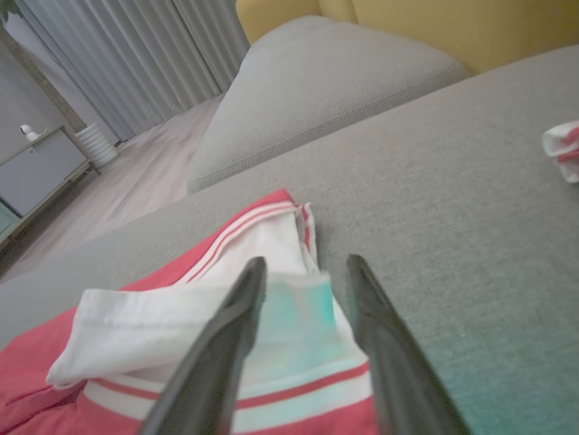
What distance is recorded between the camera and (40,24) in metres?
3.045

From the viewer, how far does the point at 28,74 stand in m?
2.645

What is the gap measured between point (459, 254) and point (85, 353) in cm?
19.0

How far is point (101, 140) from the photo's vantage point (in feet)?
9.673

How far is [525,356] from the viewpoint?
0.103 m

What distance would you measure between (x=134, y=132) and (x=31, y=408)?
13.139 ft

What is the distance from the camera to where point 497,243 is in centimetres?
14.2

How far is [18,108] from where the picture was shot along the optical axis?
2613 millimetres

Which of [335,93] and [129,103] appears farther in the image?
[129,103]

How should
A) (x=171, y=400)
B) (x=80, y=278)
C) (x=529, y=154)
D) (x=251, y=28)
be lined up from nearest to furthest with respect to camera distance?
(x=171, y=400)
(x=529, y=154)
(x=80, y=278)
(x=251, y=28)

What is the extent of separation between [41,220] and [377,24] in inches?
105.63

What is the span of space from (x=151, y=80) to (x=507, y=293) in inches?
152.93

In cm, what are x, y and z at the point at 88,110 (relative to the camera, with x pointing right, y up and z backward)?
(-220.0, 117.2, -341.5)

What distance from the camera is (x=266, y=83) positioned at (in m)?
0.775

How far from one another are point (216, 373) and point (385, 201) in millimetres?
161

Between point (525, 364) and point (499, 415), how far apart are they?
0.071 ft

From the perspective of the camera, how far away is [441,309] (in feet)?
0.421

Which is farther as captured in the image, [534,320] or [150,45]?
[150,45]

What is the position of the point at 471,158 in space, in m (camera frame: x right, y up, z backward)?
(0.124, 0.040, -0.200)

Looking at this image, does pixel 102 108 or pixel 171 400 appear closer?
pixel 171 400

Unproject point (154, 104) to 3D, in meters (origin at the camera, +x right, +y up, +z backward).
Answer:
(-1.499, 1.255, -3.477)

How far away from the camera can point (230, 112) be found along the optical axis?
0.726 metres

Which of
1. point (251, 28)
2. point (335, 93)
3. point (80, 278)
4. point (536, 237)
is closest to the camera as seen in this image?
point (536, 237)
